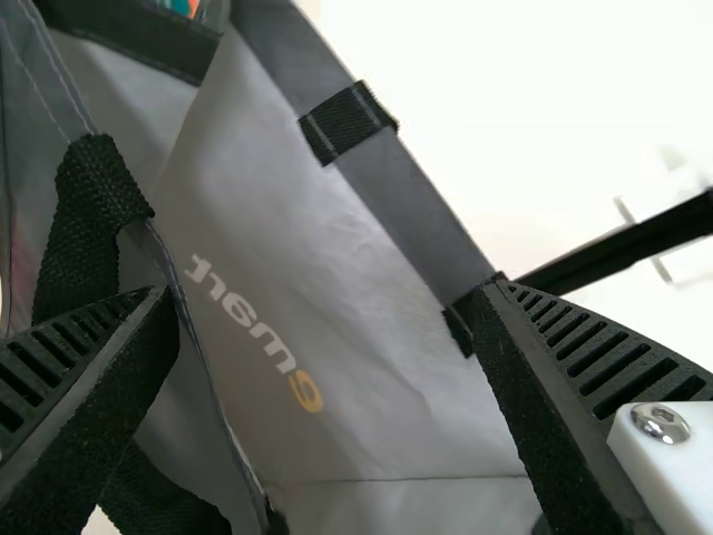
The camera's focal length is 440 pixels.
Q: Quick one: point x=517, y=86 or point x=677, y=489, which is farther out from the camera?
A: Point x=517, y=86.
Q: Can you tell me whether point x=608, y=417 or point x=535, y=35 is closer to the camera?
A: Point x=608, y=417.
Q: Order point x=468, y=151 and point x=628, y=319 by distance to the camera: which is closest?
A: Point x=628, y=319.
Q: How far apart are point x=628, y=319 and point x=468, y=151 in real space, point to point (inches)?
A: 11.0 inches.
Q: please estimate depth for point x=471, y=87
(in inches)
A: 21.6 inches.
